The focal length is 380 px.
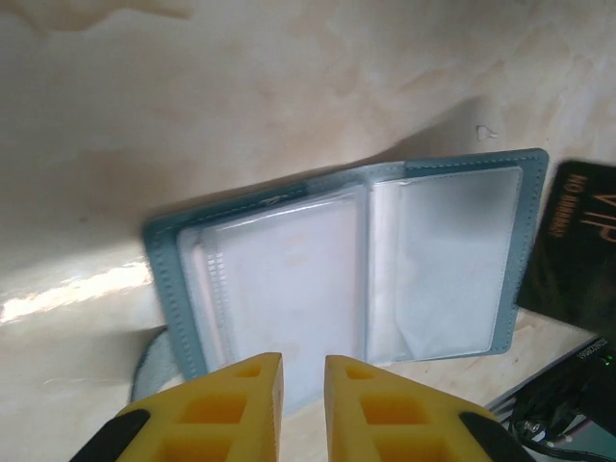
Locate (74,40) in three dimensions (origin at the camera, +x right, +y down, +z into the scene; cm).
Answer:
(-5.6, -4.8, 9.2)

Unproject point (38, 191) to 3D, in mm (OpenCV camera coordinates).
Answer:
(-70, -12, 100)

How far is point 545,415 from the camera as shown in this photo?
33.8 cm

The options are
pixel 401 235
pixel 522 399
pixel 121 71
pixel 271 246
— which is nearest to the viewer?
pixel 121 71

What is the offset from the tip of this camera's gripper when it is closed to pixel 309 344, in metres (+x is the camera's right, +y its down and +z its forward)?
(0.002, 0.011, 0.062)

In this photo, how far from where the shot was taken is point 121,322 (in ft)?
0.411

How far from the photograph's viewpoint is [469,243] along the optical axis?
16.5cm

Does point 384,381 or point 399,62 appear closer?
point 384,381

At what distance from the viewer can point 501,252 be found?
16.4cm

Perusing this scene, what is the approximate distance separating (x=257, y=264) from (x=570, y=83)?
7.30 inches

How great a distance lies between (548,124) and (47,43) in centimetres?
21.7

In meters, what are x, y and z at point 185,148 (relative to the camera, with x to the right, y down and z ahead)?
(-0.035, -0.026, 0.114)

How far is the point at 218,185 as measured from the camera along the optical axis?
0.123m

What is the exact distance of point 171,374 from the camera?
0.141 metres

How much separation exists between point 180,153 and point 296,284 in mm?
62

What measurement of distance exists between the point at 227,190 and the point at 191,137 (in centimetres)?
2.1

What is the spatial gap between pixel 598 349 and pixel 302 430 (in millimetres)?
320

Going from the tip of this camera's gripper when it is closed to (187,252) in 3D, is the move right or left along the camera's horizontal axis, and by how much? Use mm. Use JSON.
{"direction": "left", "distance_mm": 37}

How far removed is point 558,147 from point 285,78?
17.1cm

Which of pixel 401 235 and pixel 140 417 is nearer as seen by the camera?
pixel 140 417

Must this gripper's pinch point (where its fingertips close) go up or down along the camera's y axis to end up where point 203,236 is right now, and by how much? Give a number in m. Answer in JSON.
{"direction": "up", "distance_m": 0.034}

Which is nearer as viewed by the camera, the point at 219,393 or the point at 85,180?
the point at 219,393

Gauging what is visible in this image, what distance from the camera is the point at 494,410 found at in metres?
0.305

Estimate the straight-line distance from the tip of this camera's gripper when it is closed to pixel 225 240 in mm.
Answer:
50

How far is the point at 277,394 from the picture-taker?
0.268 feet

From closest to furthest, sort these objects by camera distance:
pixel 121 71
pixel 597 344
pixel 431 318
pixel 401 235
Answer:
pixel 121 71 < pixel 401 235 < pixel 431 318 < pixel 597 344

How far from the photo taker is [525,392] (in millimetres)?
316
